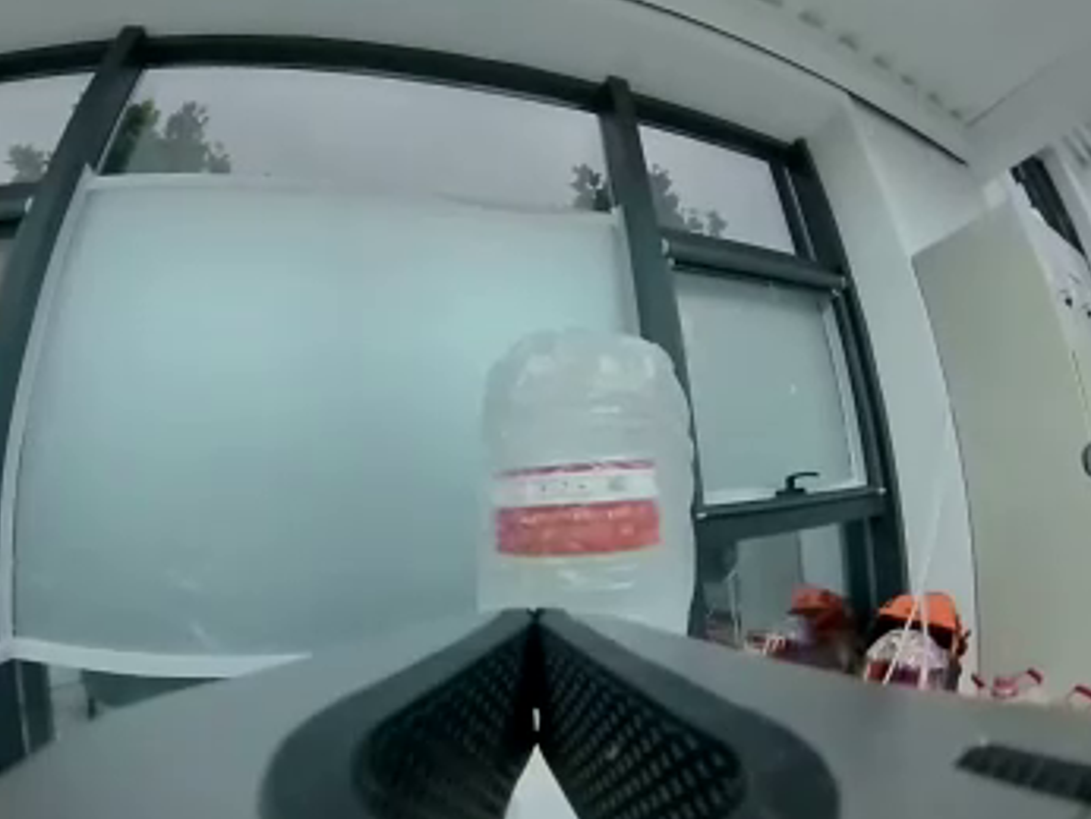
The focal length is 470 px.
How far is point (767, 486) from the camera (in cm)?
132.6
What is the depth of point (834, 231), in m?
1.649
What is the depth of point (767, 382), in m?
1.432
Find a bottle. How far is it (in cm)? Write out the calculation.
Location: (588, 414)
Edge pixels: (485, 478), (690, 483)
Span in the image = √((690 − 485)² + (483 − 478)²) = 205 px
True span ≈ 24.9 cm
Distance = focal length × true span ÷ span in the image = 470 × 24.9 ÷ 205 = 57.1 cm
